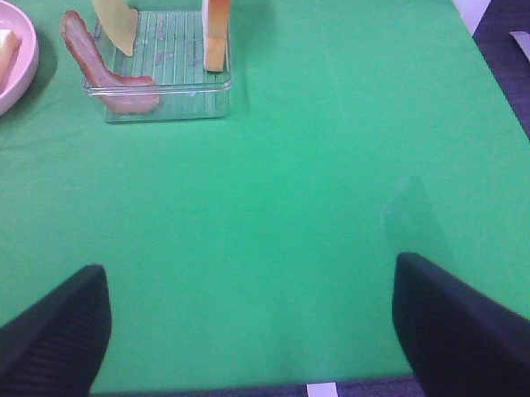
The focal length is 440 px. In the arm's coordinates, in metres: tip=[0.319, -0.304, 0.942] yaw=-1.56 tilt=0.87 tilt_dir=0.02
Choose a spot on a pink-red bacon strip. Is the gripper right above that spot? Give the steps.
Pink-red bacon strip: pixel (78, 40)
Going straight down, the gripper lands at: (240, 370)
Gap right in the image ~ -0.139 m
Gap up in the image ~ 0.259 m
Image right, in the arm's axes = (cos(yaw), sin(yaw)) = (cos(-1.56), sin(-1.56)) = (0.011, -1.000)
Image up, in the arm's axes = (-sin(yaw), cos(yaw)) = (1.000, 0.011)
Move = gap right * image right + gap up * image up = -0.139 * (0.011, -1.000) + 0.259 * (1.000, 0.011) = (0.257, 0.142) m
Goal = tip + move = (0.319, -0.304) + (0.257, 0.142) = (0.576, -0.162) m
Length of the move = sqrt(0.257**2 + 0.142**2) = 0.294 m
Lined up (within 0.02 m)? 0.294 >= 0.02, so no
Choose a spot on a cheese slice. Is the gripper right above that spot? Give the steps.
Cheese slice: pixel (118, 20)
Going straight down, the gripper lands at: (240, 370)
Gap right in the image ~ -0.129 m
Gap up in the image ~ 0.345 m
Image right, in the arm's axes = (cos(yaw), sin(yaw)) = (cos(-1.56), sin(-1.56)) = (0.011, -1.000)
Image up, in the arm's axes = (-sin(yaw), cos(yaw)) = (1.000, 0.011)
Move = gap right * image right + gap up * image up = -0.129 * (0.011, -1.000) + 0.345 * (1.000, 0.011) = (0.344, 0.133) m
Goal = tip + move = (0.319, -0.304) + (0.344, 0.133) = (0.663, -0.171) m
Length of the move = sqrt(0.344**2 + 0.133**2) = 0.369 m
Lined up (within 0.02 m)? 0.369 >= 0.02, so no
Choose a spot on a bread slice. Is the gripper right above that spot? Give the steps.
Bread slice: pixel (215, 11)
Going straight down, the gripper lands at: (240, 370)
Gap right in the image ~ -0.022 m
Gap up in the image ~ 0.295 m
Image right, in the arm's axes = (cos(yaw), sin(yaw)) = (cos(-1.56), sin(-1.56)) = (0.011, -1.000)
Image up, in the arm's axes = (-sin(yaw), cos(yaw)) = (1.000, 0.011)
Move = gap right * image right + gap up * image up = -0.022 * (0.011, -1.000) + 0.295 * (1.000, 0.011) = (0.295, 0.025) m
Goal = tip + move = (0.319, -0.304) + (0.295, 0.025) = (0.614, -0.279) m
Length of the move = sqrt(0.295**2 + 0.025**2) = 0.296 m
Lined up (within 0.02 m)? 0.296 >= 0.02, so no
